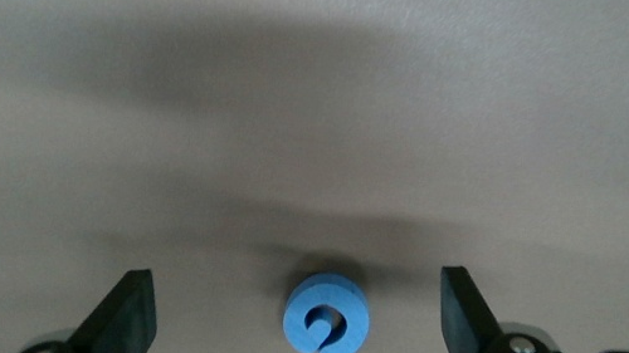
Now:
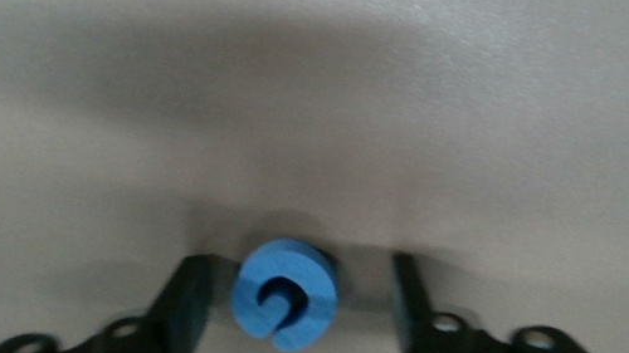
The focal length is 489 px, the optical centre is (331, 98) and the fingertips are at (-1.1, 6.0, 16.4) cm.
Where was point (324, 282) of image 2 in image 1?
[358, 307]
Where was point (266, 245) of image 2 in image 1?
[310, 279]
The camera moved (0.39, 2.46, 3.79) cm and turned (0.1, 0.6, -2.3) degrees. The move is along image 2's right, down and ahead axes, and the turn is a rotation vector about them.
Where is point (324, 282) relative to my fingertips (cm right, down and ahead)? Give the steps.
In image 1: (358, 307)
Lens distortion: small
Corrected for the turn = (358, 307) rotated by (-0.1, -0.6, 2.3) degrees = (344, 309)
Shift in y = 309 − 282 = 27 px
Pixels from centre = 309 − 98 = 211 px
Depth = (focal length × move down − pixels from centre × move ahead) / shift = (489 × 2.46 − 211 × 3.79) / 27 = (1202.94 − 799.69) / 27 = 403.25 / 27 = 14.9 cm
Right of the camera = (x − centre x) × depth / focal length = (324 − 331) × 14.9 / 489 = -0.2 cm
Down from the camera = (y − centre y) × depth / focal length = (282 − 98) × 14.9 / 489 = 5.6 cm
Offset = (right, down, depth) − fingertips = (-0.2, 5.6, 14.9) − (-1.1, 6.0, 16.4) = (0.9, -0.4, -1.5) cm
Is that point where the fingertips would close? yes
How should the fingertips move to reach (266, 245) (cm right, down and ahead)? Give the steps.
In image 1: (310, 279)
Lens distortion: small
Corrected for the turn = (310, 279) rotated by (-0.1, -0.6, 2.3) degrees = (298, 279)
Shift in y = 279 − 245 = 34 px
Pixels from centre = 279 − 98 = 181 px
Depth = (focal length × move down − pixels from centre × move ahead) / shift = (489 × 2.46 − 181 × 3.79) / 34 = (1202.94 − 685.99) / 34 = 516.95 / 34 = 15.2 cm
Right of the camera = (x − centre x) × depth / focal length = (266 − 331) × 15.2 / 489 = -2.0 cm
Down from the camera = (y − centre y) × depth / focal length = (245 − 98) × 15.2 / 489 = 4.6 cm
Offset = (right, down, depth) − fingertips = (-2.0, 4.6, 15.2) − (-1.1, 6.0, 16.4) = (-0.9, -1.4, -1.2) cm
Is that point where the fingertips would close? maybe
